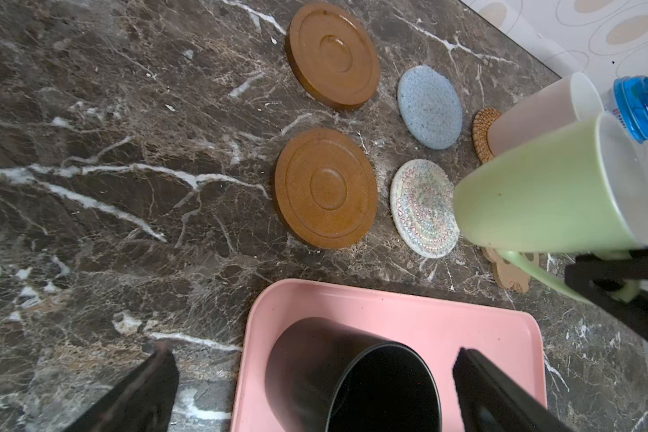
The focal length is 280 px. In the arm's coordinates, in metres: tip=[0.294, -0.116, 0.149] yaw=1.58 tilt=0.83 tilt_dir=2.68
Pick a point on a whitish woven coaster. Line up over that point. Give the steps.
Whitish woven coaster: pixel (423, 208)
Where the gripper would land: (234, 319)
Gap right in the picture ≈ 0.199 m
Gap up in the picture ≈ 0.101 m
Picture right, in the arm's axes = (cos(yaw), sin(yaw)) = (cos(1.58), sin(1.58)) = (-0.009, 1.000)
Picture up, in the arm's axes = (-sin(yaw), cos(yaw)) = (-1.000, -0.009)
Move = gap right × picture right + gap up × picture up = 0.199 × (-0.009, 1.000) + 0.101 × (-1.000, -0.009) = (-0.103, 0.198) m
New position = tip + move = (0.294, -0.116) + (-0.103, 0.198) = (0.191, 0.082) m
Length of the move = √((-0.103)² + 0.198²) = 0.223 m
Lined up already (within 0.02 m)? 0.223 ≥ 0.02, so no
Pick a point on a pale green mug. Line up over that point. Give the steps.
Pale green mug: pixel (548, 198)
Where the gripper would land: (234, 319)
Gap right in the picture ≈ 0.163 m
Gap up in the picture ≈ 0.074 m
Picture right, in the arm's axes = (cos(yaw), sin(yaw)) = (cos(1.58), sin(1.58)) = (-0.009, 1.000)
Picture up, in the arm's axes = (-sin(yaw), cos(yaw)) = (-1.000, -0.009)
Move = gap right × picture right + gap up × picture up = 0.163 × (-0.009, 1.000) + 0.074 × (-1.000, -0.009) = (-0.075, 0.162) m
New position = tip + move = (0.294, -0.116) + (-0.075, 0.162) = (0.219, 0.046) m
Length of the move = √((-0.075)² + 0.162²) = 0.179 m
Lined up already (within 0.02 m)? 0.179 ≥ 0.02, so no
